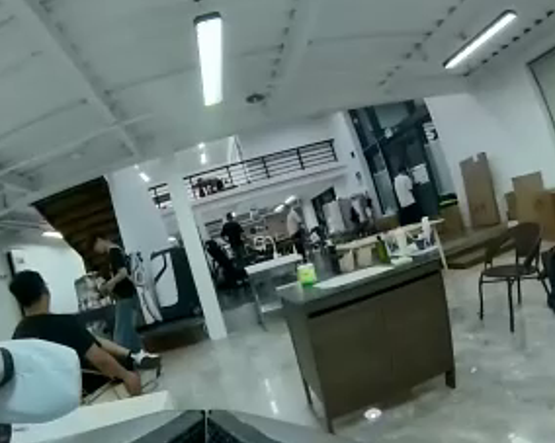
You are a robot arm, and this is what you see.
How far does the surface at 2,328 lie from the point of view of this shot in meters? about 3.43 m
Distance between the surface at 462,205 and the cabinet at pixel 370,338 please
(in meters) about 5.58 m
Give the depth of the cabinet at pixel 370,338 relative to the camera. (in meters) about 1.37 m
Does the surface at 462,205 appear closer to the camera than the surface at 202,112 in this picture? no
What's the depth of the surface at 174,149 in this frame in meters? about 3.82 m
